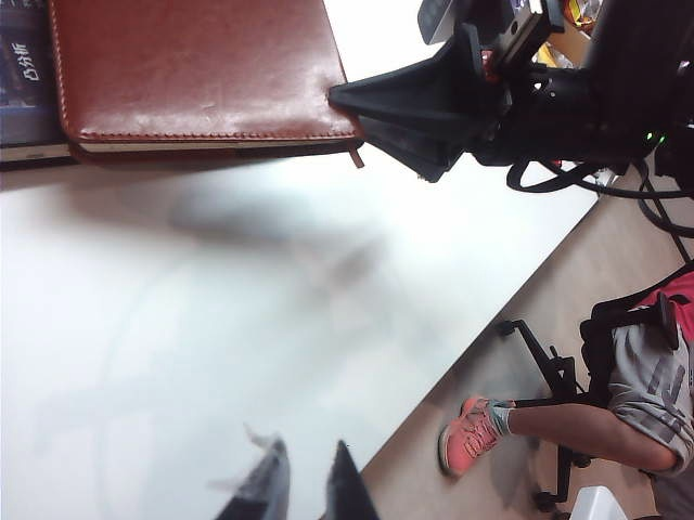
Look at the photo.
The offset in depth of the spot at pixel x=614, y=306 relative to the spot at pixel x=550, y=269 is -0.603 metres.
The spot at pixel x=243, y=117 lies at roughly 0.265 metres from the camera.
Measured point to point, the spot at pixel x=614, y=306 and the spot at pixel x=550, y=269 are 0.615 metres apart.
